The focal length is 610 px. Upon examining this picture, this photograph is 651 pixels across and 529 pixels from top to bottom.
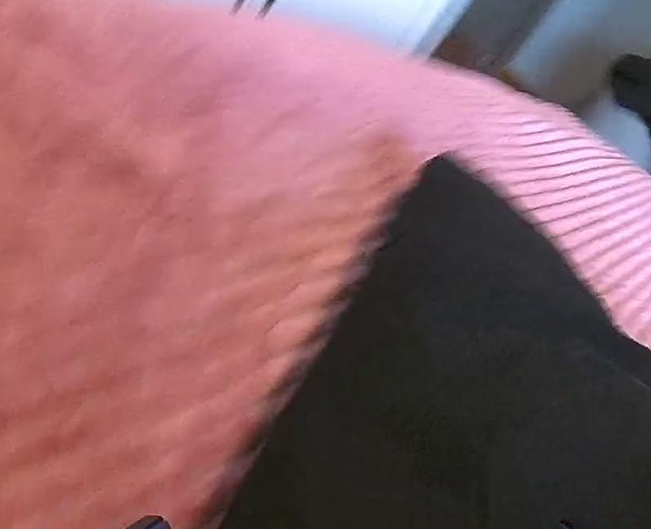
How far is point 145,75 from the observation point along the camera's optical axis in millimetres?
324

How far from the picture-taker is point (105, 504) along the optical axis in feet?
0.515

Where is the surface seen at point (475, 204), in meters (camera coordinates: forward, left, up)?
(0.297, -0.074, 0.032)

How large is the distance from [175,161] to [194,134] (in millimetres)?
29

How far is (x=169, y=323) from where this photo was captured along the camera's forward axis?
211mm

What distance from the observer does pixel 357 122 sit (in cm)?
39.2

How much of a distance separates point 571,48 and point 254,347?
8.517 feet

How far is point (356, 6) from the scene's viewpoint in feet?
4.476

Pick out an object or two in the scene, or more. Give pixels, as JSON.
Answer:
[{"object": "black soft fabric pants", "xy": [451, 416]}]

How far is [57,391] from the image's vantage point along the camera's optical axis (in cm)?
17.4

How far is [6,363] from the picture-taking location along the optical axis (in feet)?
0.564

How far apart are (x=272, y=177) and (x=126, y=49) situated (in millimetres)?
134

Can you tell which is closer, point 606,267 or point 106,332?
point 106,332

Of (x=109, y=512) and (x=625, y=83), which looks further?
(x=625, y=83)

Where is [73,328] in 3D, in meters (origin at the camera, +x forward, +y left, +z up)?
(0.192, 0.085, -0.019)

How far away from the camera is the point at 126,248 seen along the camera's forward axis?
226mm

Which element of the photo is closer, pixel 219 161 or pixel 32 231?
pixel 32 231

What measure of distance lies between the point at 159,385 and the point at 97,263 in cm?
5.6
